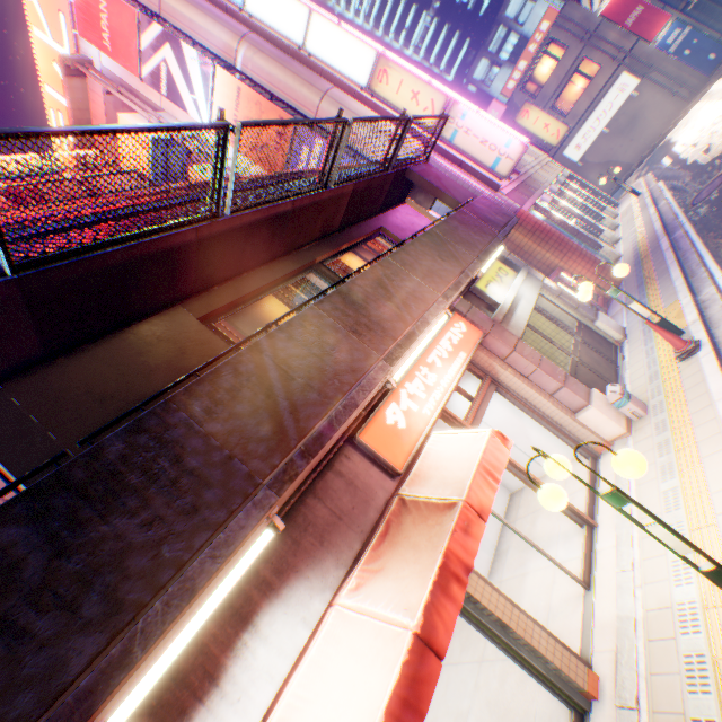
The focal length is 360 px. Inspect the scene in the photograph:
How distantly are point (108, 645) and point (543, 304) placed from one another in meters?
10.9

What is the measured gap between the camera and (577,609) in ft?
17.2

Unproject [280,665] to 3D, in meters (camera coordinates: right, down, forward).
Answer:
(-0.67, 2.53, 3.01)

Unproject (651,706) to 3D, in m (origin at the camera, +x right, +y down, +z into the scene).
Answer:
(2.95, 3.51, 3.66)

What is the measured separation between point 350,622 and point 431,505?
1.37 m

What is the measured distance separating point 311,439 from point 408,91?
16134 millimetres

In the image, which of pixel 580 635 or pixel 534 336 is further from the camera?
pixel 534 336

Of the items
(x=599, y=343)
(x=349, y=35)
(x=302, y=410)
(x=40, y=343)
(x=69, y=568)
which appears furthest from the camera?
(x=349, y=35)

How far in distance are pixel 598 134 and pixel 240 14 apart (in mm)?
28559

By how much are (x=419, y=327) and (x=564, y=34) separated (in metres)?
36.9

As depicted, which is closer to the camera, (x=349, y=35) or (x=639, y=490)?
(x=639, y=490)

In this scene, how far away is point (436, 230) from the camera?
23.7 feet

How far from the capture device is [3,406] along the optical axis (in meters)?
3.65

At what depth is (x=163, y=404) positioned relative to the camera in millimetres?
2898

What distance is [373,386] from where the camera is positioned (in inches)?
155

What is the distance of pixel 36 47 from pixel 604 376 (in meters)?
33.4

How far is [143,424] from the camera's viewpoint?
274 cm

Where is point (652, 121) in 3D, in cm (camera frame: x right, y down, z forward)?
(2245, -1846, 2780)

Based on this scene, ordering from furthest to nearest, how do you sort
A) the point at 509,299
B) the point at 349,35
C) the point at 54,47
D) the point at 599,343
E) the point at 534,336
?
the point at 54,47 > the point at 349,35 > the point at 534,336 > the point at 599,343 > the point at 509,299

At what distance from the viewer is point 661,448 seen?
591cm

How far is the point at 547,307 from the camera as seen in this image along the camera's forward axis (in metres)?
10.1

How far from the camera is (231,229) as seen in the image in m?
5.26

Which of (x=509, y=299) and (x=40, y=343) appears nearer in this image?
(x=40, y=343)
